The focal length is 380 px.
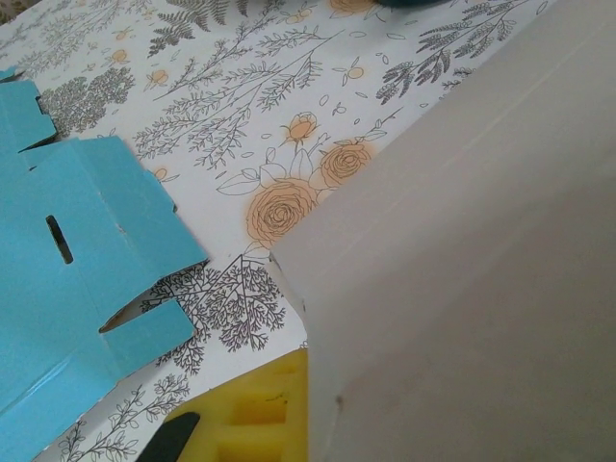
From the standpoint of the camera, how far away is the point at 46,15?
369 mm

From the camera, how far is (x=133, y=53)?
0.297 meters

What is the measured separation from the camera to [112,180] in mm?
215

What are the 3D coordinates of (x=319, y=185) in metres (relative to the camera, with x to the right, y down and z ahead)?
(0.004, -0.024, 0.194)

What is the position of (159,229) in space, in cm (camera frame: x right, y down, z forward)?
(-7.9, -0.1, 19.5)

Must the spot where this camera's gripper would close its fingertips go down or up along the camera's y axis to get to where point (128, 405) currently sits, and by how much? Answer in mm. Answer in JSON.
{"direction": "down", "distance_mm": 45}

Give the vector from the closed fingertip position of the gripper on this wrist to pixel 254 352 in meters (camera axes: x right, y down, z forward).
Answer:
(-0.027, 0.019, 0.070)

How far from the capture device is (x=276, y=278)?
17.4 centimetres

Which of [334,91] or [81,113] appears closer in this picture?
[334,91]

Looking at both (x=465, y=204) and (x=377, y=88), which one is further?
(x=377, y=88)

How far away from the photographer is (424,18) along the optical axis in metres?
0.226

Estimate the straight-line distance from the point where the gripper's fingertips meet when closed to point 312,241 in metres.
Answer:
0.090

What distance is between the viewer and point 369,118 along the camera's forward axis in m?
0.204

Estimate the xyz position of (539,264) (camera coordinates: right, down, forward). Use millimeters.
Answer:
(94, 13, 153)

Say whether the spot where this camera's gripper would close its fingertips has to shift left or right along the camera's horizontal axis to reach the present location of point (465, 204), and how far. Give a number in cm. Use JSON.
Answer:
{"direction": "right", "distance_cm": 6.9}

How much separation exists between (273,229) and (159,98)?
0.147 m

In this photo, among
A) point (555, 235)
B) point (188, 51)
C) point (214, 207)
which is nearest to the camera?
point (555, 235)

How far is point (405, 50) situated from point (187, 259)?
0.171 m

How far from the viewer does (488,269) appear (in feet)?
0.507

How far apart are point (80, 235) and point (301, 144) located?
12.7 cm

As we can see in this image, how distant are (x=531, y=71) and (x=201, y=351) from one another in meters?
0.217

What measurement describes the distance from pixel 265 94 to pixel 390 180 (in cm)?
10.3

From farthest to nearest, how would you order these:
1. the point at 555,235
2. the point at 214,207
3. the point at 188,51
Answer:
the point at 188,51
the point at 214,207
the point at 555,235

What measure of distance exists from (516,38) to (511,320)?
153 mm

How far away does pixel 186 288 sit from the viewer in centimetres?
18.8

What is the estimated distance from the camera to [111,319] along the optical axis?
16.9 cm

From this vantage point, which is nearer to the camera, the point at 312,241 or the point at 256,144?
the point at 312,241
